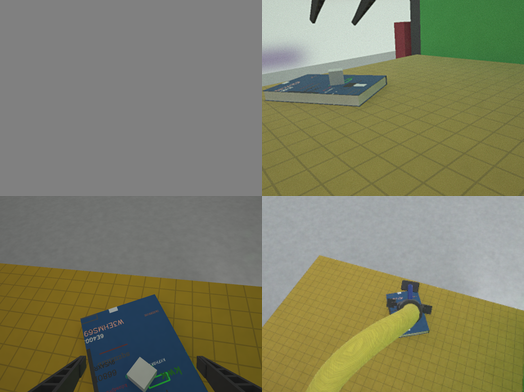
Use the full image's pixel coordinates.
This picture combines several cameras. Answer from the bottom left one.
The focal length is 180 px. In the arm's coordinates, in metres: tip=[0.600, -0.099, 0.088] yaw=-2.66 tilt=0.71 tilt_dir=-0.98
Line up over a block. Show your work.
Block: at (142, 374)
Where the gripper would land if lowered vertically: (143, 383)
Offset right in the picture ≈ -0.002 m
Offset up in the picture ≈ 0.010 m
Picture right, in the arm's axes = (cos(yaw), sin(yaw)) = (cos(-2.66), sin(-2.66)) = (-0.886, -0.463)
Picture up, in the arm's axes = (-sin(yaw), cos(yaw)) = (0.463, -0.886)
Move = offset right * picture right + offset up * picture up = -0.002 * (-0.886, -0.463) + 0.010 * (0.463, -0.886) = (0.006, -0.008) m
Goal = tip + move = (0.600, -0.099) + (0.006, -0.008) = (0.606, -0.107) m
Length of the move = sqrt(0.006^2 + (-0.008)^2) = 0.010 m
Lined up to begin with (within 0.02 m)? 0.010 < 0.02, so yes
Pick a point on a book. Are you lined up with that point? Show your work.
Book: at (133, 340)
Where the gripper would land if lowered vertically: (143, 383)
Offset right in the picture ≈ -0.016 m
Offset up in the picture ≈ 0.067 m
Picture right, in the arm's axes = (cos(yaw), sin(yaw)) = (cos(-2.66), sin(-2.66)) = (-0.886, -0.463)
Picture up, in the arm's axes = (-sin(yaw), cos(yaw)) = (0.463, -0.886)
Move = offset right * picture right + offset up * picture up = -0.016 * (-0.886, -0.463) + 0.067 * (0.463, -0.886) = (0.045, -0.052) m
Goal = tip + move = (0.600, -0.099) + (0.045, -0.052) = (0.645, -0.151) m
Length of the move = sqrt(0.045^2 + (-0.052)^2) = 0.069 m
Lined up (within 0.02 m)? 0.069 >= 0.02, so no
